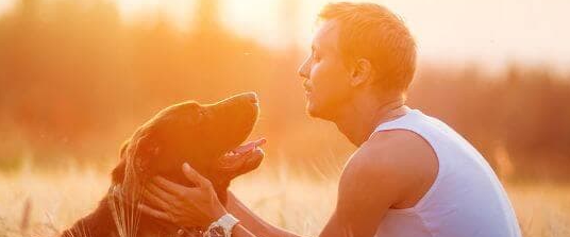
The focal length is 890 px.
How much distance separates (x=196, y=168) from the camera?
198 inches

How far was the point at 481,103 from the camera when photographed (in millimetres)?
31845

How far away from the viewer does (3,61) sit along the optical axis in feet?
149

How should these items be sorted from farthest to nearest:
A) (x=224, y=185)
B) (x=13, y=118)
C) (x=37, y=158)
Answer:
(x=13, y=118), (x=37, y=158), (x=224, y=185)

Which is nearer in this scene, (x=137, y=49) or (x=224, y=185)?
(x=224, y=185)

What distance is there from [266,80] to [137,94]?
8286mm

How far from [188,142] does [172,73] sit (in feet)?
132

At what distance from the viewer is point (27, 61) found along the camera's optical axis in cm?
4496

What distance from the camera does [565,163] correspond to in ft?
89.0

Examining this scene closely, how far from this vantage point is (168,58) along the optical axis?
4522 cm

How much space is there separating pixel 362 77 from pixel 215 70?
3992cm

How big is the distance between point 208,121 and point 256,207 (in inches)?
79.9

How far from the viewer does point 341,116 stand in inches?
185

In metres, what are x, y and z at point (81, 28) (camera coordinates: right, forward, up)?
(-10.23, 45.13, 4.55)

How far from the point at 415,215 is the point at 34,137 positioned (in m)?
29.0

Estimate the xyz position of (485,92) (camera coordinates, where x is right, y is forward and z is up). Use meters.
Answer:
(7.28, 31.94, 0.93)

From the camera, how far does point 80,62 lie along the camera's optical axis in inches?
1744

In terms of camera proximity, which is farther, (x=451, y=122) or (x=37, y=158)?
(x=451, y=122)

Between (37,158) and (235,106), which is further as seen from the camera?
(37,158)

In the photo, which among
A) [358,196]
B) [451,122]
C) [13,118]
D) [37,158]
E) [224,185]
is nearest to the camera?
[358,196]

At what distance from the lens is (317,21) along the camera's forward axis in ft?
15.7

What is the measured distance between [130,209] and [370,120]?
52.8 inches

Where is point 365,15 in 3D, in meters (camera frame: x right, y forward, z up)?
(0.41, 4.51, 0.52)
